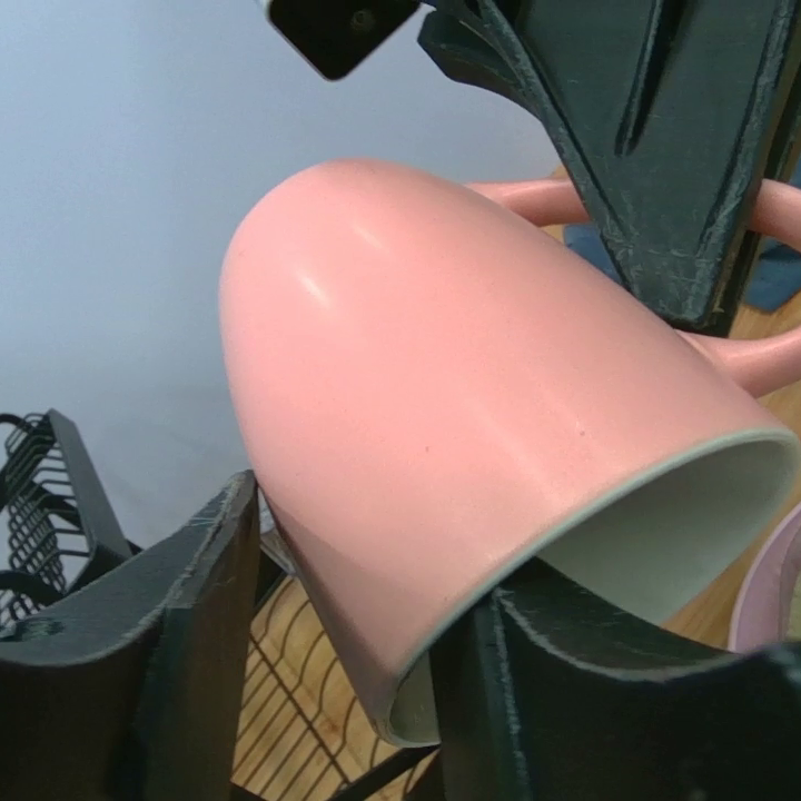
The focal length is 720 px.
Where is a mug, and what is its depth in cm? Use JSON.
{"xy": [492, 424], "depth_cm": 9.8}
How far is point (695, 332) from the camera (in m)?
0.13
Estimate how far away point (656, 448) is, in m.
0.09
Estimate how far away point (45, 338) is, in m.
0.58
